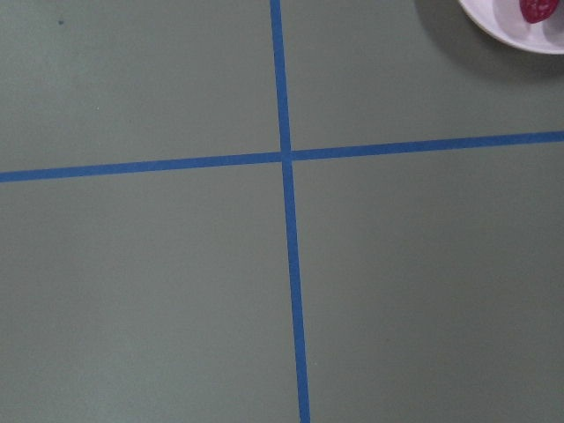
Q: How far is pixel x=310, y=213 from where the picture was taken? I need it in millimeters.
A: About 397 mm.
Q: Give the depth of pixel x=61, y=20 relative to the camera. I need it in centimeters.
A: About 41.2 cm.
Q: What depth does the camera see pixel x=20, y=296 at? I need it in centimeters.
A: About 41.2 cm.
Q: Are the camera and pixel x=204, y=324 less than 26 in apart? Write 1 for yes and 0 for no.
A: 1
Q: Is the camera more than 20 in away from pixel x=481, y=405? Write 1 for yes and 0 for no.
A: 0
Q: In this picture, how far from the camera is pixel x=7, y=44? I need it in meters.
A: About 0.414 m.
